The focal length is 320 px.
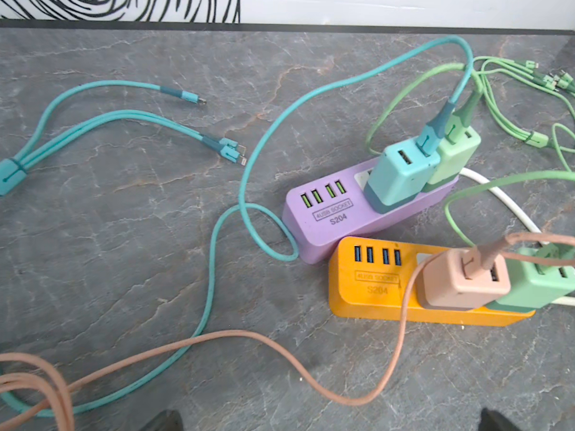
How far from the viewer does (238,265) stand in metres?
0.245

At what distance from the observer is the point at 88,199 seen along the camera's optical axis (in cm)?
25.9

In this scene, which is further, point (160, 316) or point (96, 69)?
point (96, 69)

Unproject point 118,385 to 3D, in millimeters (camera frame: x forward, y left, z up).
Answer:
(202, 100, -97)

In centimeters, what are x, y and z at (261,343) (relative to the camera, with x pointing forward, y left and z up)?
(22.0, 1.7, -8.4)

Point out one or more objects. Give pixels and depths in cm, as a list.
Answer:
- pink plug [463,280]: 17.4 cm
- green plug [534,287]: 17.9 cm
- orange power strip [376,292]: 21.3 cm
- purple power strip [341,218]: 23.8 cm
- teal plug [401,174]: 20.6 cm

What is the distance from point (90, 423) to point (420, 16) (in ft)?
1.815

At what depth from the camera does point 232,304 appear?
0.231m

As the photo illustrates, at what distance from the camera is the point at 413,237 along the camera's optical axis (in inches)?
10.74

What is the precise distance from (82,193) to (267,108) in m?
0.168

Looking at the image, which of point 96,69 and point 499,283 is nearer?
point 499,283

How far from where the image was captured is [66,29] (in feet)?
1.119

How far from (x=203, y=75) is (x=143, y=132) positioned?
3.33 inches

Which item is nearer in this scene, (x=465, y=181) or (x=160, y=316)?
(x=160, y=316)

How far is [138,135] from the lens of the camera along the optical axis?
0.960 feet

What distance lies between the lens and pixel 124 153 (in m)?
0.282

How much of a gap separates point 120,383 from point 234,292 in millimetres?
83

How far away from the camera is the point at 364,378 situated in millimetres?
213
